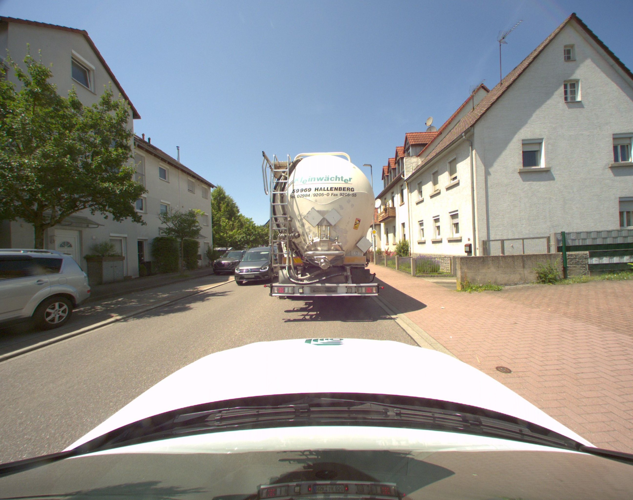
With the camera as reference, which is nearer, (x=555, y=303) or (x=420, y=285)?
(x=555, y=303)

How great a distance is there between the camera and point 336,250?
5.26 metres

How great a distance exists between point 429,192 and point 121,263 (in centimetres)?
1848

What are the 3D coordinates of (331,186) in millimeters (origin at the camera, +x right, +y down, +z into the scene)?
(242, -1363, 5253)

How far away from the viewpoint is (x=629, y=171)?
34.9 feet

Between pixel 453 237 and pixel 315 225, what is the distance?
35.6 feet

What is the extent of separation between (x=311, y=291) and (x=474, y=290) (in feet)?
17.0

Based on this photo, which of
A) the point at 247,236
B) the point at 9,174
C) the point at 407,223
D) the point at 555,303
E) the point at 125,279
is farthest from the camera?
the point at 247,236

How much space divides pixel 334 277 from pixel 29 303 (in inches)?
242

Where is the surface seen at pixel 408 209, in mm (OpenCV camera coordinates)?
(7235, -3209, 19620)

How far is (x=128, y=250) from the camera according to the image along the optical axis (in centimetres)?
1356

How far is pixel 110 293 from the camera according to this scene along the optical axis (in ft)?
28.7

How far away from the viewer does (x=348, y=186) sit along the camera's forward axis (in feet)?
17.4

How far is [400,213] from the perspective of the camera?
71.5 ft

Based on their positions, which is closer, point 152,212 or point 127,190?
point 127,190

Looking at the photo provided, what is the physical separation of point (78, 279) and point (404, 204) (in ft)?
67.5

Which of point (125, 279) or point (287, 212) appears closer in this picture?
point (287, 212)

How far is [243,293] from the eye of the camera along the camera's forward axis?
887 cm

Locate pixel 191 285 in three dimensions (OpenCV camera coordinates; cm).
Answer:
(-627, 174, 1149)

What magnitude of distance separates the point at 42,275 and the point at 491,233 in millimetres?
15002

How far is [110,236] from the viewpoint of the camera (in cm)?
1245

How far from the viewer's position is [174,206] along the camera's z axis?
18.9 meters

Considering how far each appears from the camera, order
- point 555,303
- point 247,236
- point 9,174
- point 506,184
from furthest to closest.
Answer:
point 247,236, point 506,184, point 9,174, point 555,303
